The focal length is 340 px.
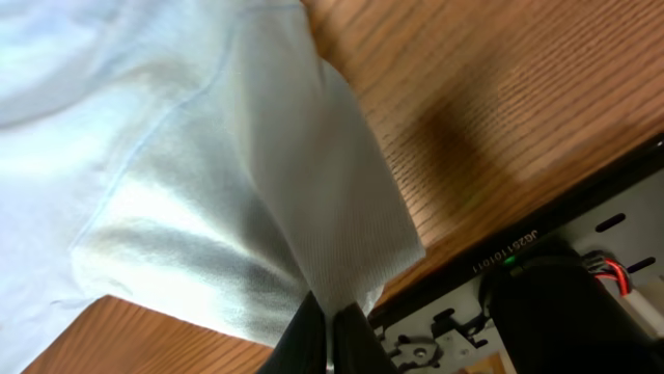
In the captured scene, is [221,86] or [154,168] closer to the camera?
[221,86]

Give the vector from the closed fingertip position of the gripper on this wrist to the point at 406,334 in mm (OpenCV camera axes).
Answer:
(58, 76, 157)

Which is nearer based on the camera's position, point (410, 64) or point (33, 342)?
point (410, 64)

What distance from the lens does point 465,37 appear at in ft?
0.57

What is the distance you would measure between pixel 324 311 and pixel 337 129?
124mm

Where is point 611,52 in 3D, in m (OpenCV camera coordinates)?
(0.148, -0.070, 0.175)

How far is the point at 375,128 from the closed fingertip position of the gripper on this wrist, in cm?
12.8

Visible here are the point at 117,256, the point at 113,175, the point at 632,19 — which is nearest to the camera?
the point at 632,19

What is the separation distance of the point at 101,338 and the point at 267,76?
0.28 meters

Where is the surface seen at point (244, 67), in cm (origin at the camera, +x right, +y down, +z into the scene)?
(-4.7, -6.5, 18.6)

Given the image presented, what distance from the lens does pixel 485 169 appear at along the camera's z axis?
0.681 ft

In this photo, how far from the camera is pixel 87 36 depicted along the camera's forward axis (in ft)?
0.60

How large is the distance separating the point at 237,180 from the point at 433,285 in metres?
0.14

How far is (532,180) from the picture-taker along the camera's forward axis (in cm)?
20.8

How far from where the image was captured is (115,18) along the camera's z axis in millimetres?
177

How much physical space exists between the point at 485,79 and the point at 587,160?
0.08 metres

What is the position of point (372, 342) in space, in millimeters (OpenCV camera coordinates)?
(8, 30, 64)

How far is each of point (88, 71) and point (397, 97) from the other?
0.18 m

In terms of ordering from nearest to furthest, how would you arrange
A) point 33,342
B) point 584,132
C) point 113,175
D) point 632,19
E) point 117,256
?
1. point 632,19
2. point 584,132
3. point 113,175
4. point 117,256
5. point 33,342

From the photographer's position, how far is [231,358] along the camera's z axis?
30.1cm

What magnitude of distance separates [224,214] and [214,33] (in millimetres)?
110

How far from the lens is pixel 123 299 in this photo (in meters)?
0.27

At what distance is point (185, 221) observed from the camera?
0.23m

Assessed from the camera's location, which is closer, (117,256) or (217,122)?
(217,122)

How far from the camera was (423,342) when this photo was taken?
25.4 centimetres

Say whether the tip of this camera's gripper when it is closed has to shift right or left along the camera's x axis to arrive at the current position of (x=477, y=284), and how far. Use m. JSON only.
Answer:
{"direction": "right", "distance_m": 0.082}

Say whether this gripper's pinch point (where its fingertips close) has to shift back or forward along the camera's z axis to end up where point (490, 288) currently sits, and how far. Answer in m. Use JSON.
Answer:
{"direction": "forward", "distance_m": 0.085}
